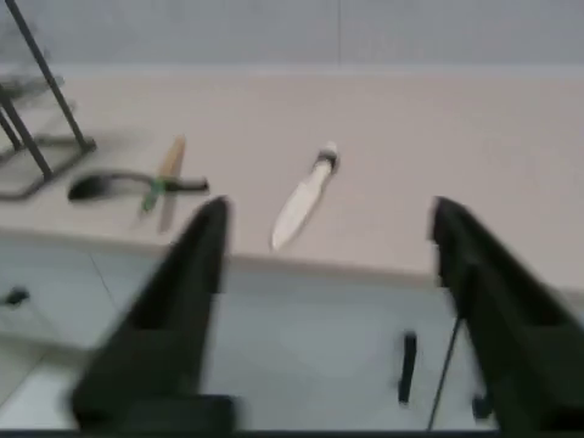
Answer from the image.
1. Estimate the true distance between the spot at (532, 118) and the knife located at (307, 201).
38 cm or so.
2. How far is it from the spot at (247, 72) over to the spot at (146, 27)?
27 cm or so.
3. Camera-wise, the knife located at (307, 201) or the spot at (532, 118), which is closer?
The knife located at (307, 201) sits closer.
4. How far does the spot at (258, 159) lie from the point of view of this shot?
The depth is 51 cm.
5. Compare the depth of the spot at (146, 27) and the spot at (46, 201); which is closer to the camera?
That would be the spot at (46, 201).
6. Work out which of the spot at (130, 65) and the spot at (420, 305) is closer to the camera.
It's the spot at (420, 305).
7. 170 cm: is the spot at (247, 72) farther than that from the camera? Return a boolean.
false
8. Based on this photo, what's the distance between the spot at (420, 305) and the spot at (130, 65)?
Best guess: 89 cm.
